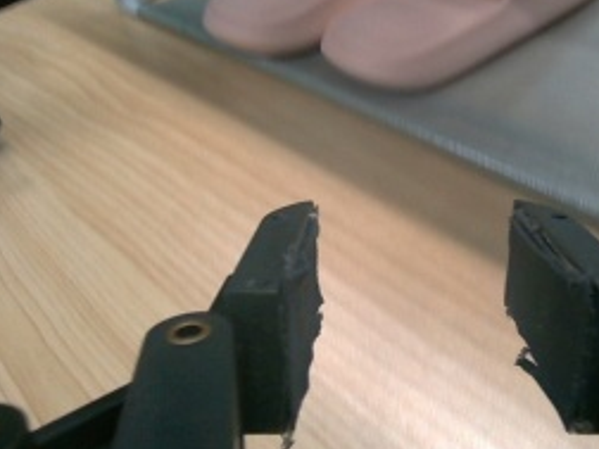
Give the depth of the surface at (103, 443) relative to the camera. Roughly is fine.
67 mm
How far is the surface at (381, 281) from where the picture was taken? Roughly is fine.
224 mm
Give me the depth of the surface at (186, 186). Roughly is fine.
291 mm
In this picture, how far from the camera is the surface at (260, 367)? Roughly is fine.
76 mm
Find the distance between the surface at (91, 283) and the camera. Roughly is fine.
260 mm
